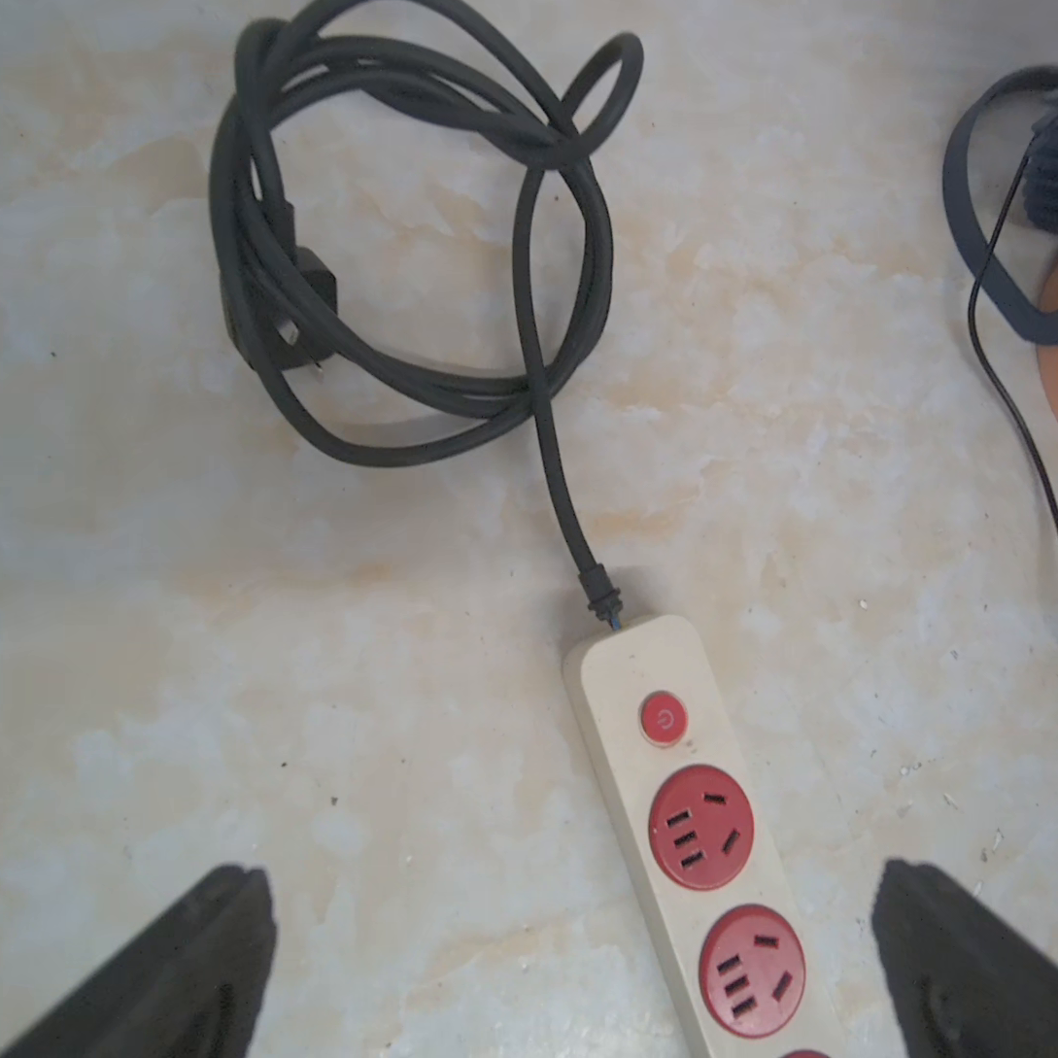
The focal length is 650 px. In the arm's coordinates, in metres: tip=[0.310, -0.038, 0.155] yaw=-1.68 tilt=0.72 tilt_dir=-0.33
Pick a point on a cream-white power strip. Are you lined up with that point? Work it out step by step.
Cream-white power strip: pixel (755, 1006)
Spot straight below the gripper: (476, 754)
Error right in the picture ≈ 0.087 m
Error up in the picture ≈ -0.070 m
Picture right, in the arm's axes = (cos(yaw), sin(yaw)) = (cos(-1.68), sin(-1.68)) = (-0.109, -0.994)
Picture up, in the arm's axes = (-sin(yaw), cos(yaw)) = (0.994, -0.109)
Move = error right × picture right + error up × picture up = 0.087 × (-0.109, -0.994) + (-0.070) × (0.994, -0.109) = (-0.079, -0.079) m
New position = tip + move = (0.310, -0.038) + (-0.079, -0.079) = (0.231, -0.117) m
Distance to move = √((-0.079)² + (-0.079)²) = 0.112 m
Lined up (within 0.02 m)? 0.112 ≥ 0.02, so no
